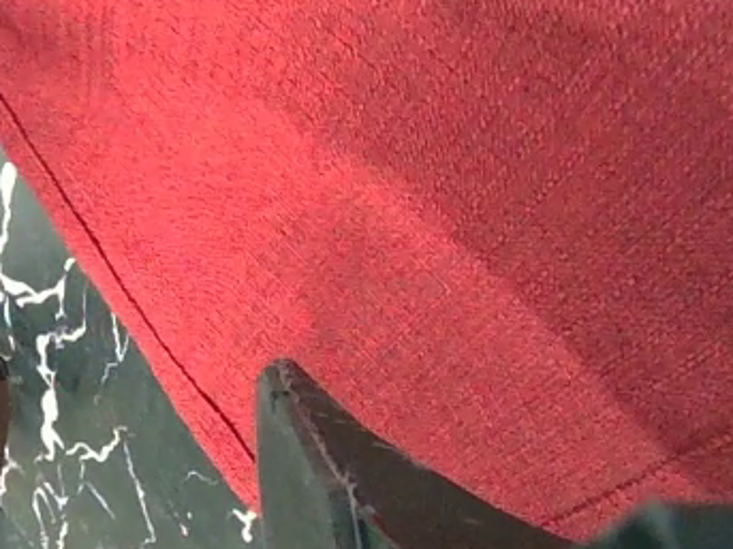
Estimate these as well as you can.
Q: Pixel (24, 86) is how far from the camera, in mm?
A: About 245 mm from the camera.
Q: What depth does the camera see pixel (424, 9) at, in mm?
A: The depth is 166 mm.
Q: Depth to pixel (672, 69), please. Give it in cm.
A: Pixel (672, 69) sits about 14.6 cm away.
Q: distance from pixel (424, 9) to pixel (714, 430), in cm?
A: They're about 8.4 cm apart.
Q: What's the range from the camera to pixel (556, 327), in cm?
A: About 17.3 cm.
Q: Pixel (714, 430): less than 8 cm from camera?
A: No.
